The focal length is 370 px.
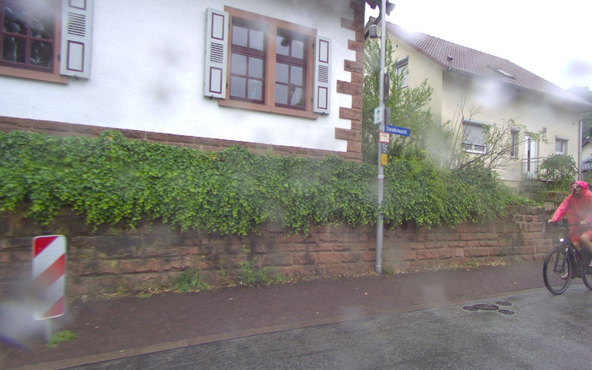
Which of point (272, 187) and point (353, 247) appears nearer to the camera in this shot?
point (272, 187)

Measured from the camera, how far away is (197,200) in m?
5.74

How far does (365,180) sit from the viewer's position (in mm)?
7036

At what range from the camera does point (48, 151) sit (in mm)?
5086

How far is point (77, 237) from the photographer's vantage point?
16.6 ft

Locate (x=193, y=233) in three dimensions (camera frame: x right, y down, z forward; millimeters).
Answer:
(-1556, 712, 5715)

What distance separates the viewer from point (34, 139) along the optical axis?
16.8 ft

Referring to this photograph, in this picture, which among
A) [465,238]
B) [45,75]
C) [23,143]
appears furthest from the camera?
[465,238]

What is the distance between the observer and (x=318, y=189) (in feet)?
21.8

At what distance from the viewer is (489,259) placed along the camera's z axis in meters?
7.69

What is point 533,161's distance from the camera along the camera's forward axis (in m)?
17.5

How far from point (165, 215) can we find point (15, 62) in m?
3.92

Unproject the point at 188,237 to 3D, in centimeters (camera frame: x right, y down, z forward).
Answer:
(-164, 78, 575)

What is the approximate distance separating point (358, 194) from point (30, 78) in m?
6.10

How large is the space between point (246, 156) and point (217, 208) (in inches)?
39.4

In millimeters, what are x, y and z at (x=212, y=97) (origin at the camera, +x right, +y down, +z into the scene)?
(-1757, -1778, 7987)

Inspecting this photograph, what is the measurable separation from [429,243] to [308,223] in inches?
114

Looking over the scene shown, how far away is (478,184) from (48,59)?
8968 millimetres

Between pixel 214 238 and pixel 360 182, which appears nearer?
pixel 214 238

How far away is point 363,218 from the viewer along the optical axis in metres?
7.09

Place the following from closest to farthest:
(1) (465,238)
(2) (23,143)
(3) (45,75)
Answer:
(2) (23,143) < (3) (45,75) < (1) (465,238)

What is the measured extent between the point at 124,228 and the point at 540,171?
55.2 feet

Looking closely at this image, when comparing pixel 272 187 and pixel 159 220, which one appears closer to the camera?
pixel 159 220
